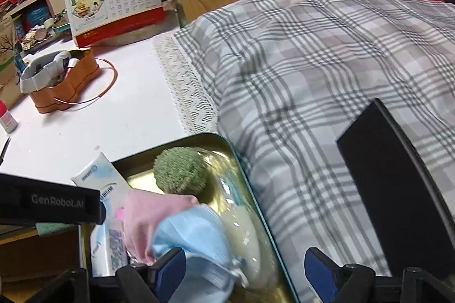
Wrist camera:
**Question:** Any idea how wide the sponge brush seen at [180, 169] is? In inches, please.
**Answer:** Probably around 2.4 in.

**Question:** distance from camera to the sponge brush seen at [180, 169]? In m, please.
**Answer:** The depth is 0.289 m.

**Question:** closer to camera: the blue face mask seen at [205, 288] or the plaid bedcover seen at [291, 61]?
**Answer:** The blue face mask is nearer the lens.

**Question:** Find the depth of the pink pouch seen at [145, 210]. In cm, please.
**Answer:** About 26.4 cm from the camera.

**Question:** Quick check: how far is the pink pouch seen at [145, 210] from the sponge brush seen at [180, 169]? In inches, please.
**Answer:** Estimated: 2.2 in.

